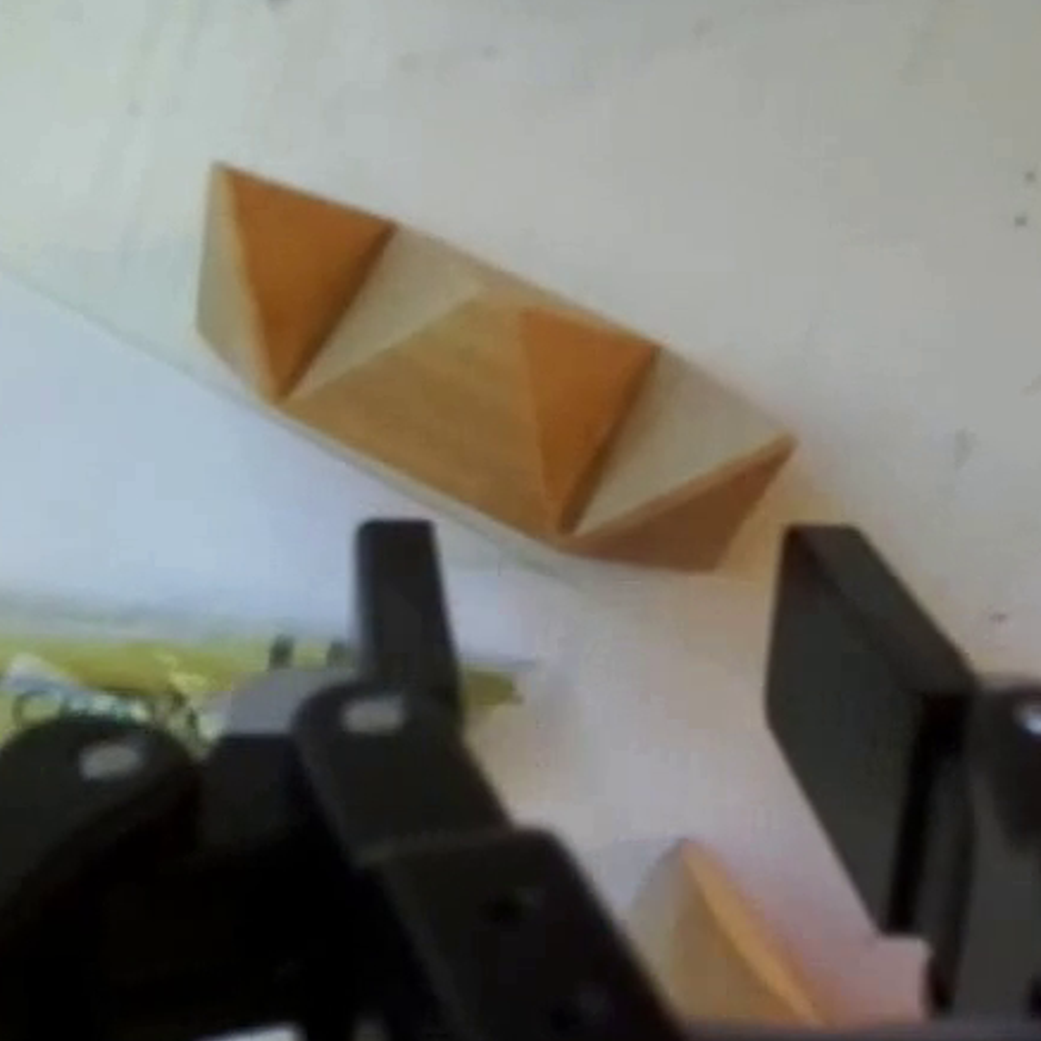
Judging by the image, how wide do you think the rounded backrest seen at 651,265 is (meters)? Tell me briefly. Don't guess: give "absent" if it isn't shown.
absent
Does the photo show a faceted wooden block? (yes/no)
yes
